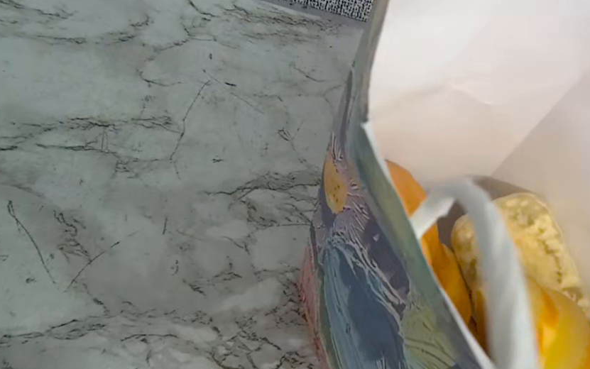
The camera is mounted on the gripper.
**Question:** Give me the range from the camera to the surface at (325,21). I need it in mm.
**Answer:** 472 mm

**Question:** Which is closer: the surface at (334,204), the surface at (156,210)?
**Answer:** The surface at (334,204)

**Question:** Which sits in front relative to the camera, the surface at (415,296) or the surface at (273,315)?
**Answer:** The surface at (415,296)

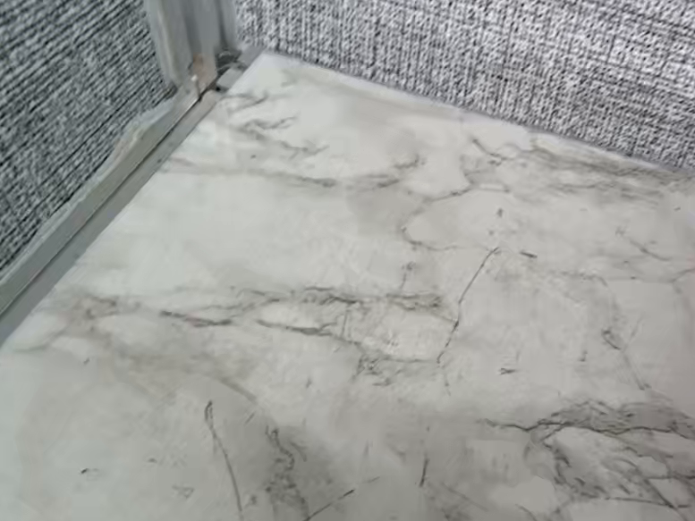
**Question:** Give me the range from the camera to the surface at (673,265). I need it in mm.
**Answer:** 298 mm

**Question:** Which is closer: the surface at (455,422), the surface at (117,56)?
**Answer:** The surface at (455,422)

